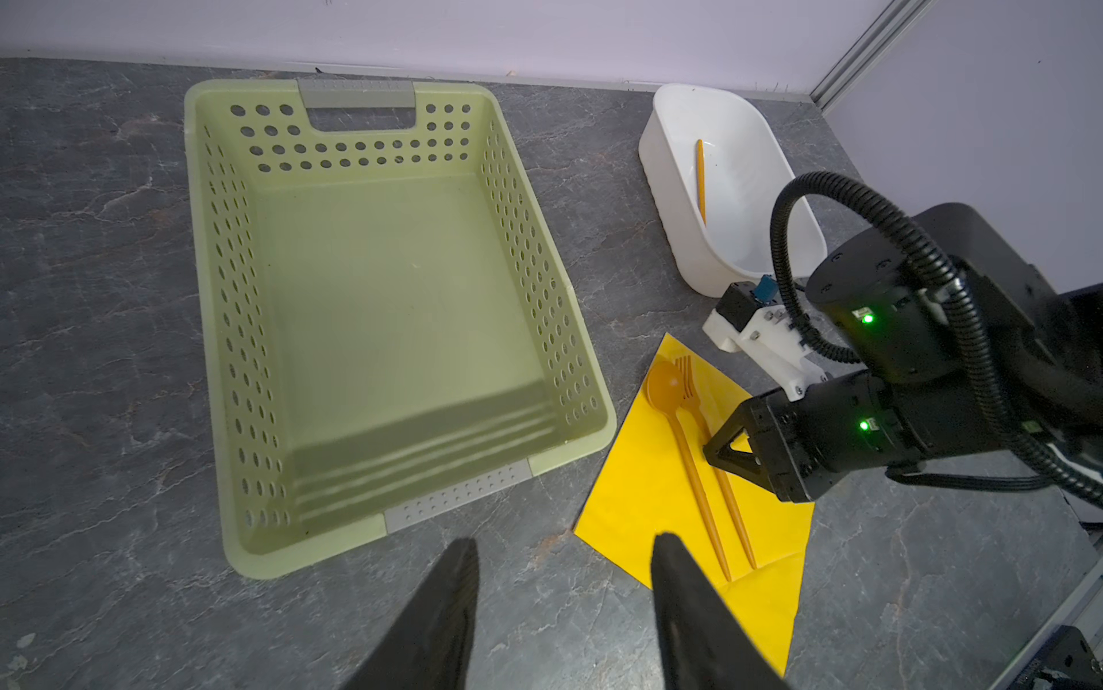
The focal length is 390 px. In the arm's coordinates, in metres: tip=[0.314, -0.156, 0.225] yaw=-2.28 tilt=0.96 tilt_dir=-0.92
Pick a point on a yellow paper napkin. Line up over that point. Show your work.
Yellow paper napkin: at (645, 508)
Going straight down, the gripper lands at: (468, 553)
Error right in the image ≈ 0.141 m
Error up in the image ≈ 0.030 m
Image right, in the arm's axes = (cos(yaw), sin(yaw)) = (cos(-2.28), sin(-2.28)) = (-0.651, -0.759)
Image up, in the arm's axes = (-sin(yaw), cos(yaw)) = (0.759, -0.651)
Move = error right × image right + error up × image up = 0.141 × (-0.651, -0.759) + 0.030 × (0.759, -0.651) = (-0.069, -0.127) m
New position = tip + move = (0.314, -0.156) + (-0.069, -0.127) = (0.245, -0.283) m
Length of the move = √((-0.069)² + (-0.127)²) = 0.145 m
Lined up before the move (within 0.02 m)? 0.145 ≥ 0.02, so no
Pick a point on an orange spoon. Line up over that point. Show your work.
Orange spoon: at (662, 383)
Going straight down, the gripper lands at: (468, 553)
Error right in the image ≈ 0.163 m
Error up in the image ≈ 0.131 m
Image right, in the arm's axes = (cos(yaw), sin(yaw)) = (cos(-2.28), sin(-2.28)) = (-0.651, -0.759)
Image up, in the arm's axes = (-sin(yaw), cos(yaw)) = (0.759, -0.651)
Move = error right × image right + error up × image up = 0.163 × (-0.651, -0.759) + 0.131 × (0.759, -0.651) = (-0.007, -0.209) m
New position = tip + move = (0.314, -0.156) + (-0.007, -0.209) = (0.307, -0.365) m
Length of the move = √((-0.007)² + (-0.209)²) = 0.209 m
Lined up before the move (within 0.02 m)? 0.209 ≥ 0.02, so no
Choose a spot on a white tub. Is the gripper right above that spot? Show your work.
White tub: at (656, 167)
Going straight down, the gripper lands at: (468, 553)
Error right in the image ≈ 0.169 m
Error up in the image ≈ 0.362 m
Image right, in the arm's axes = (cos(yaw), sin(yaw)) = (cos(-2.28), sin(-2.28)) = (-0.651, -0.759)
Image up, in the arm's axes = (-sin(yaw), cos(yaw)) = (0.759, -0.651)
Move = error right × image right + error up × image up = 0.169 × (-0.651, -0.759) + 0.362 × (0.759, -0.651) = (0.165, -0.364) m
New position = tip + move = (0.314, -0.156) + (0.165, -0.364) = (0.479, -0.520) m
Length of the move = √(0.165² + (-0.364)²) = 0.400 m
Lined up (within 0.02 m)? 0.400 ≥ 0.02, so no
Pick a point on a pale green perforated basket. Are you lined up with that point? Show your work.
Pale green perforated basket: at (573, 334)
Going straight down, the gripper lands at: (468, 553)
Error right in the image ≈ 0.054 m
Error up in the image ≈ 0.132 m
Image right, in the arm's axes = (cos(yaw), sin(yaw)) = (cos(-2.28), sin(-2.28)) = (-0.651, -0.759)
Image up, in the arm's axes = (-sin(yaw), cos(yaw)) = (0.759, -0.651)
Move = error right × image right + error up × image up = 0.054 × (-0.651, -0.759) + 0.132 × (0.759, -0.651) = (0.065, -0.127) m
New position = tip + move = (0.314, -0.156) + (0.065, -0.127) = (0.379, -0.283) m
Length of the move = √(0.065² + (-0.127)²) = 0.143 m
Lined up (within 0.02 m)? 0.143 ≥ 0.02, so no
